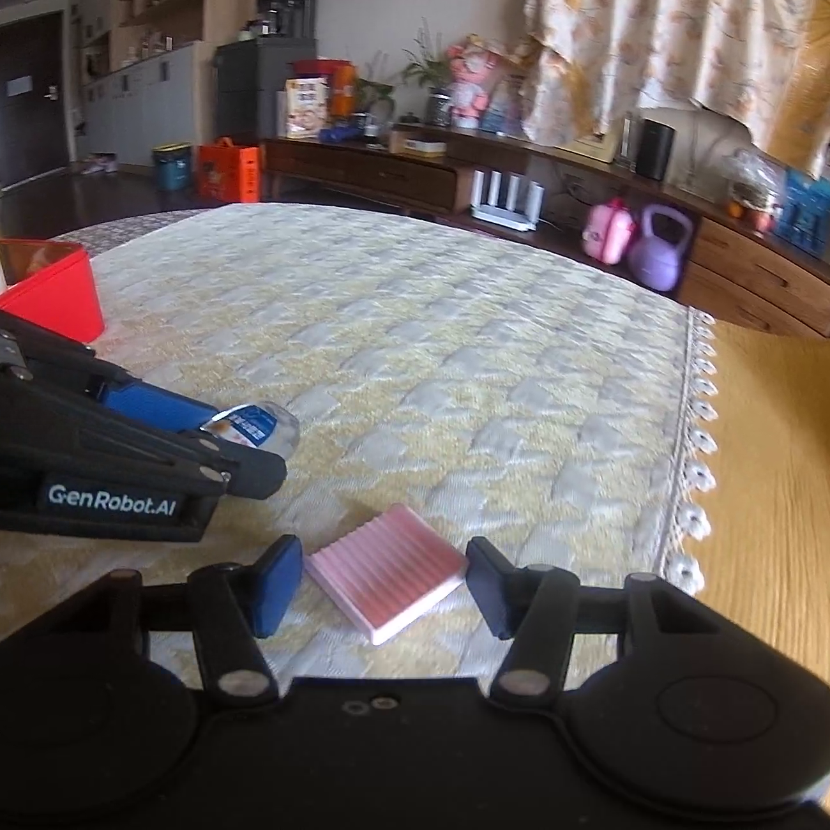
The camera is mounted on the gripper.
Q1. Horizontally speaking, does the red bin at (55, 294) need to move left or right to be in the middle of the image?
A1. right

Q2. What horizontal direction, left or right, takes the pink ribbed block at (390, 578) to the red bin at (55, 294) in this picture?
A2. left

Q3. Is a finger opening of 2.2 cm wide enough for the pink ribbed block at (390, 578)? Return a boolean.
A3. false

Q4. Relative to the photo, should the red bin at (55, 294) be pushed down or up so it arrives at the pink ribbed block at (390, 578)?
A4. down

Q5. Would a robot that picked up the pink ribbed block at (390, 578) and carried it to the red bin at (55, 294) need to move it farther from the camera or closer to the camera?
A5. farther

